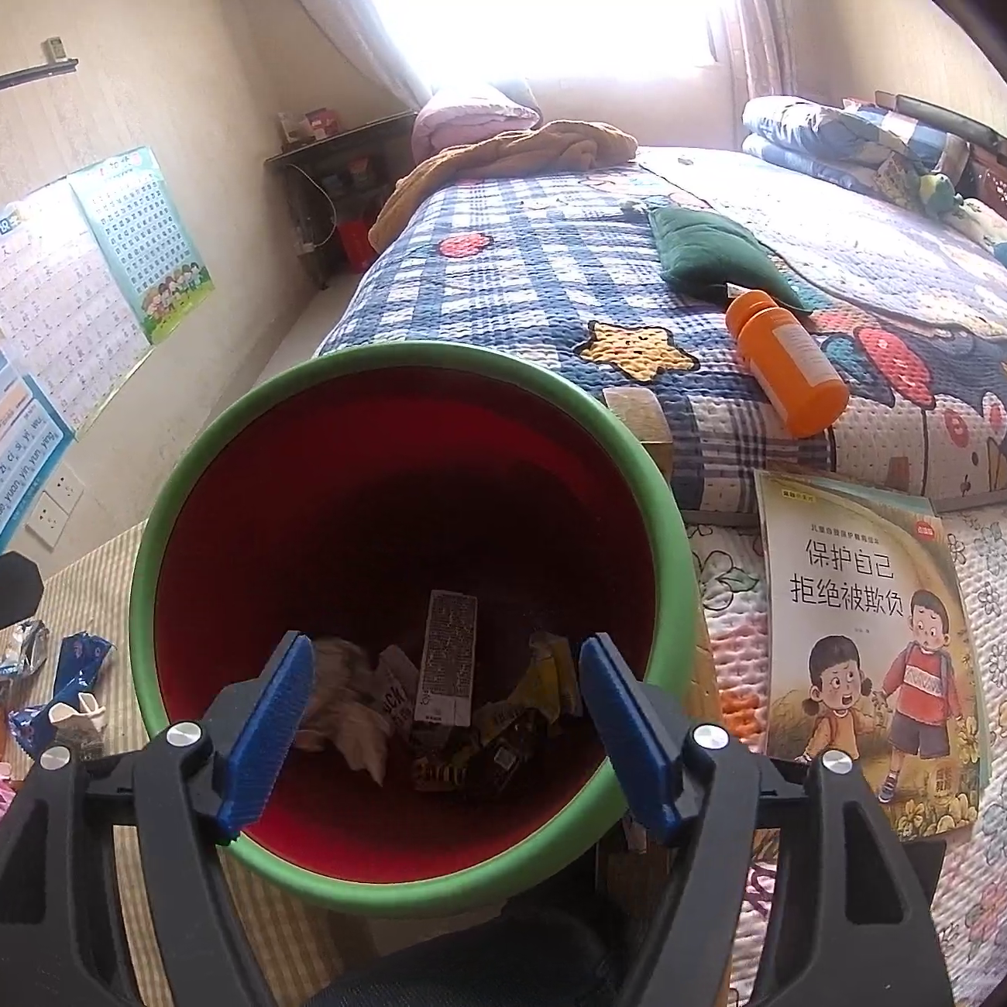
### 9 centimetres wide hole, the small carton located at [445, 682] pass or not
yes

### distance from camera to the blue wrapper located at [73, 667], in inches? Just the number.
11.5

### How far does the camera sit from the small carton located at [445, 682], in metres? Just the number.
0.316

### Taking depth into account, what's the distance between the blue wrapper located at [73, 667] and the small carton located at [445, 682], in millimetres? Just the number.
311

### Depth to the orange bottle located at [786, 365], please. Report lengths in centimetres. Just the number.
25.7

